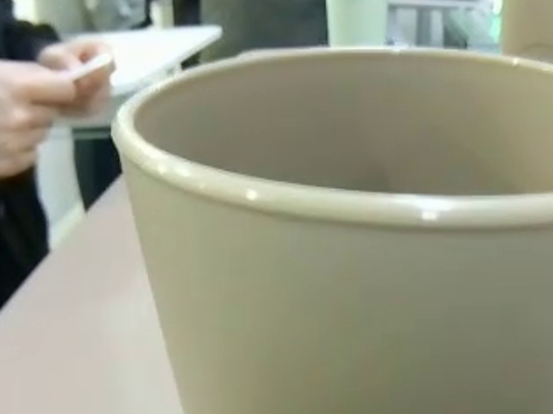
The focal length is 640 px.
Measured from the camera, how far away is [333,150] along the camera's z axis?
0.120 metres

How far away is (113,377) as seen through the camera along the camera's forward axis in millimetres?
262

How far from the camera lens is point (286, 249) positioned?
0.057m

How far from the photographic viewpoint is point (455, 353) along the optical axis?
0.058 metres

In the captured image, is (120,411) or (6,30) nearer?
(120,411)

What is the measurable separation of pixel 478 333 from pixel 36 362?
0.255 metres

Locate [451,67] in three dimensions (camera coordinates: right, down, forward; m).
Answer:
(0.032, -0.026, 0.112)

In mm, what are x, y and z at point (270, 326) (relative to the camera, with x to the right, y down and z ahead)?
(-1, 12, 62)

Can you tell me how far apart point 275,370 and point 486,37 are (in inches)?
89.17

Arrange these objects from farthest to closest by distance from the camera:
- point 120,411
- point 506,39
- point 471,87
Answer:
point 506,39 > point 120,411 > point 471,87

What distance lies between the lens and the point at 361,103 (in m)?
0.118

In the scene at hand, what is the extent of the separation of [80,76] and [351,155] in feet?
1.298

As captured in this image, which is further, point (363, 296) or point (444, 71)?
point (444, 71)

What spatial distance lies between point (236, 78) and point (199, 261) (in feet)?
0.176

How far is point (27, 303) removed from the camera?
0.312 metres

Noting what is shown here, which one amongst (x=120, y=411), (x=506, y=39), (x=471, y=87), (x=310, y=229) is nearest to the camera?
(x=310, y=229)

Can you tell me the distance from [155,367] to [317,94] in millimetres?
188

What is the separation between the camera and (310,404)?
0.210 feet

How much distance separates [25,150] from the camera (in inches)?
17.92

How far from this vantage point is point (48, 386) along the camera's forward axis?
255 mm

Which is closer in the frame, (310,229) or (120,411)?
(310,229)

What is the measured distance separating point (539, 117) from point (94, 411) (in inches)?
8.21

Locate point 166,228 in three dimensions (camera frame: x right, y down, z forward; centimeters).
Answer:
(-1.2, 0.2, 6.6)
